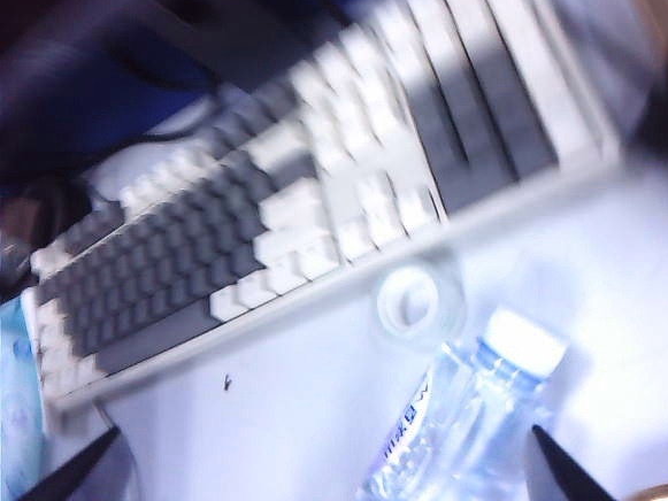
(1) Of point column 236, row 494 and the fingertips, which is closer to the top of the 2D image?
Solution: The fingertips.
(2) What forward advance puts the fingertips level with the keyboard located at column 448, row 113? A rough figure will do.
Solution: 0.19 meters.
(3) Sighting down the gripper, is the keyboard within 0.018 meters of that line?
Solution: No.
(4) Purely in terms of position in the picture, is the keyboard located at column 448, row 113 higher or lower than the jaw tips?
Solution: Higher.
